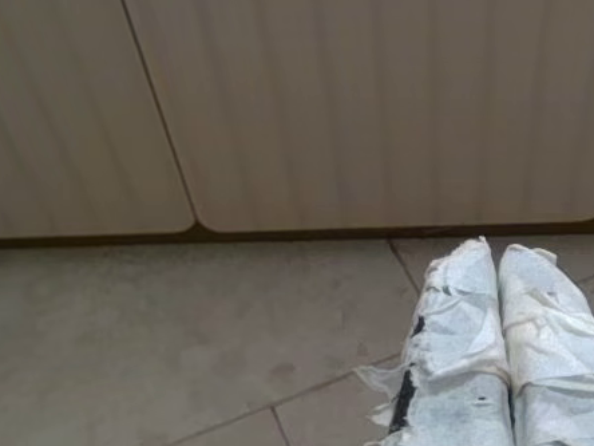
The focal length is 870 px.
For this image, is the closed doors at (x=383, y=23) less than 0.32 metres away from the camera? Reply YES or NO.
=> NO
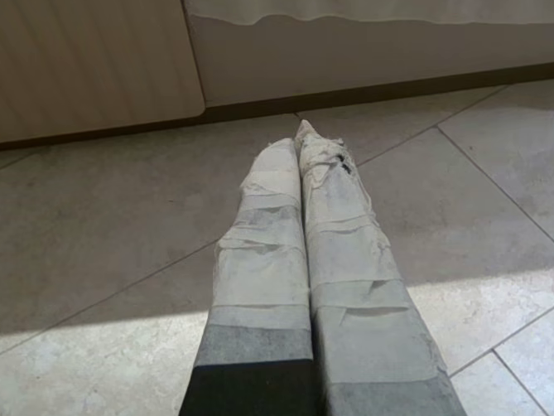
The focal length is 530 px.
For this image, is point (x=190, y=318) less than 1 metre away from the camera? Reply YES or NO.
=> YES
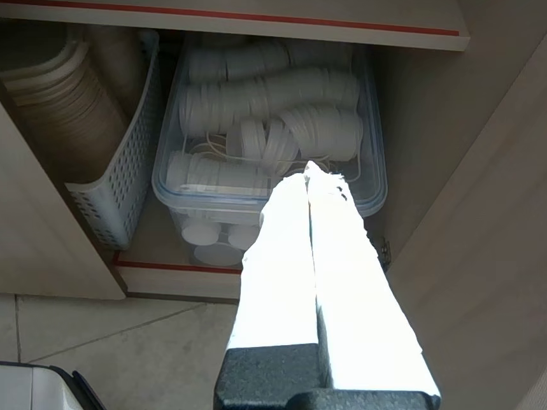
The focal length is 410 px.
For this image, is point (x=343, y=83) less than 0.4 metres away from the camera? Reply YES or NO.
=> NO
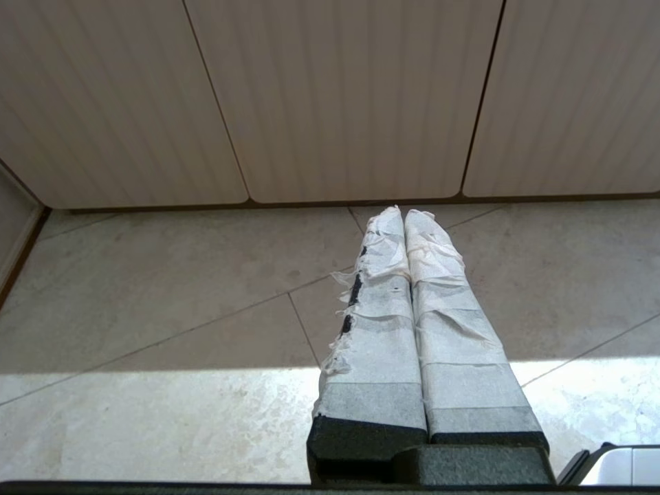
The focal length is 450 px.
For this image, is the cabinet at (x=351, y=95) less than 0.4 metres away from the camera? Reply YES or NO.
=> NO
